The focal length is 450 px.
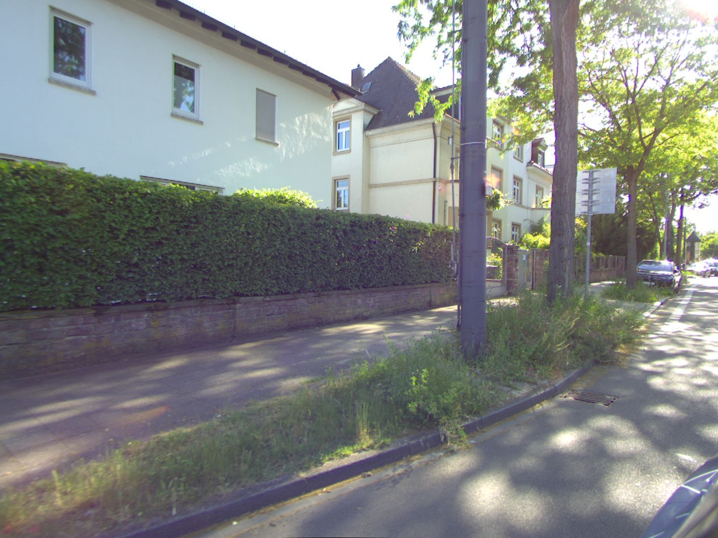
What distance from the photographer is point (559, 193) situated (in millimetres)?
9270

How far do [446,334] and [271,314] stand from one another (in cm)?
300

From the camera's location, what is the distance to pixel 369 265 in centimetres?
933

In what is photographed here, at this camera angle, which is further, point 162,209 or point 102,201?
point 162,209

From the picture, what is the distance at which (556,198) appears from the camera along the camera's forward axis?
9.36 m

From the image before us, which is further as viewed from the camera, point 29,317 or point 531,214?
point 531,214

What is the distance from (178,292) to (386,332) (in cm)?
350

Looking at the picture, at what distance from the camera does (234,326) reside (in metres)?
6.71

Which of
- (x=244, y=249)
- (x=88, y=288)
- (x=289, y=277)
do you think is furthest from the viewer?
(x=289, y=277)

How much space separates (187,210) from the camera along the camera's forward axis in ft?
19.5

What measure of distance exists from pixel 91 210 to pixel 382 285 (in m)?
6.09

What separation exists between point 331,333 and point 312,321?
2.24 ft

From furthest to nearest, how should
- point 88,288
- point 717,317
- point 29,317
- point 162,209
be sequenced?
1. point 717,317
2. point 162,209
3. point 88,288
4. point 29,317

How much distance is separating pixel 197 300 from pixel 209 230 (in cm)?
97

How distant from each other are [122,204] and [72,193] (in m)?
0.57

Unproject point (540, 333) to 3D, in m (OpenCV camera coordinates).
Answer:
(2.65, 0.91, 6.68)

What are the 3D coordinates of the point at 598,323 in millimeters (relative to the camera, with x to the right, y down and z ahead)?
(4053, 893, 7787)

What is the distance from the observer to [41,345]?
15.2 ft

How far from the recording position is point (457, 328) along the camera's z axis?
21.1 feet

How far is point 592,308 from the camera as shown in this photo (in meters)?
8.55

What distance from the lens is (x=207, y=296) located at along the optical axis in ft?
21.5

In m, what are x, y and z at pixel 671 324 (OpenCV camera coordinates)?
(7.54, 1.28, 11.17)
